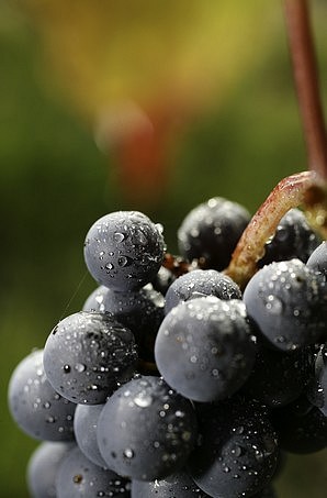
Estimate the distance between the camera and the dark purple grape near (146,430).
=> The depth is 148 millimeters.
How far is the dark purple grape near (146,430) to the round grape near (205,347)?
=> I get 14 millimeters.
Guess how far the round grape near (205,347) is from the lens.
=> Roughly 145 millimeters from the viewpoint.
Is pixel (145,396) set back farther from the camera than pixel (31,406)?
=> No.
